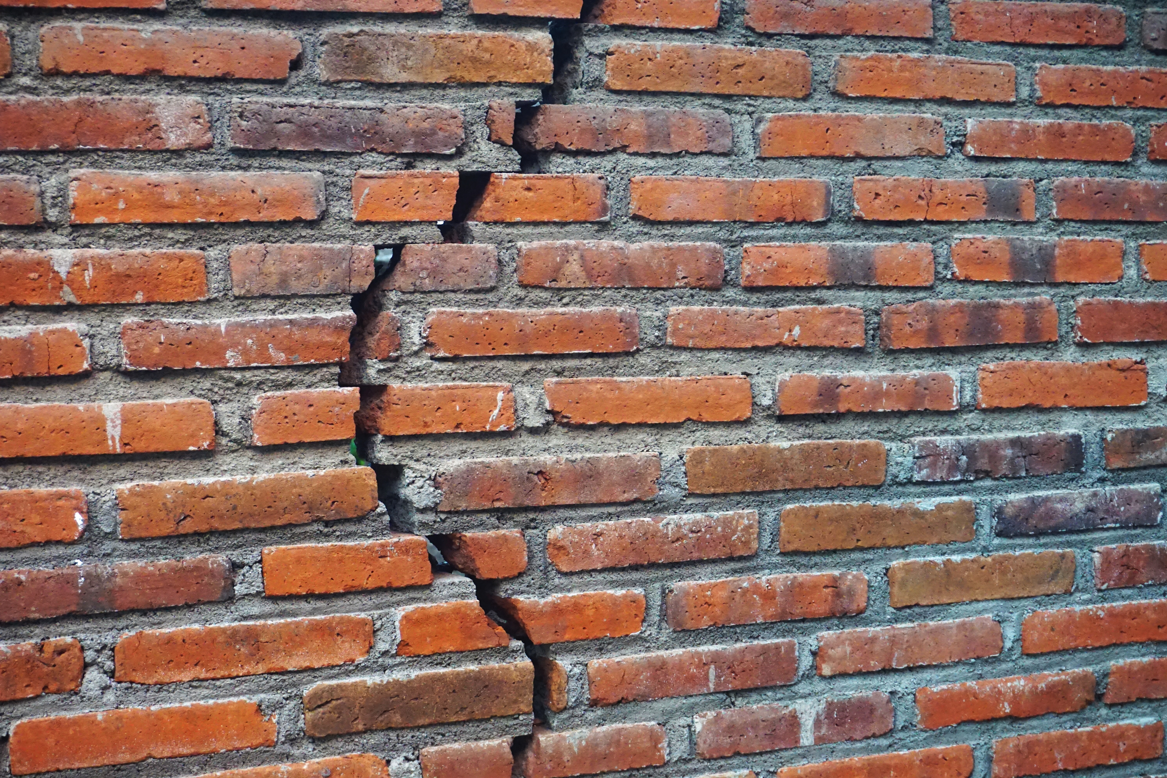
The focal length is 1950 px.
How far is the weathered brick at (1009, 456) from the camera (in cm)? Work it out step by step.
Endpoints: (913, 461), (1083, 452)
Physical span ~ 19.1 cm
Span in pixels = sqrt((1083 - 913)**2 + (461 - 452)**2) = 170 px
Distance = focal length * physical span / span in pixels = 1950 * 19.1 / 170 = 219.1 cm
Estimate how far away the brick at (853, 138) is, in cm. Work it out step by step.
Endpoints: (759, 134), (944, 134)
Physical span ~ 19.0 cm
Span in pixels = 944 - 759 = 185 px
Distance = focal length * physical span / span in pixels = 1950 * 19.0 / 185 = 200.3 cm
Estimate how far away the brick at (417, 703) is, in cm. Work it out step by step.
Endpoints: (305, 711), (532, 687)
Physical span ~ 21.1 cm
Span in pixels = sqrt((532 - 305)**2 + (711 - 687)**2) = 228 px
Distance = focal length * physical span / span in pixels = 1950 * 21.1 / 228 = 180.5 cm
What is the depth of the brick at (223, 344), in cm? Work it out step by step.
Endpoints: (122, 346), (349, 337)
Physical span ~ 19.8 cm
Span in pixels = sqrt((349 - 122)**2 + (346 - 337)**2) = 227 px
Distance = focal length * physical span / span in pixels = 1950 * 19.8 / 227 = 170.1 cm
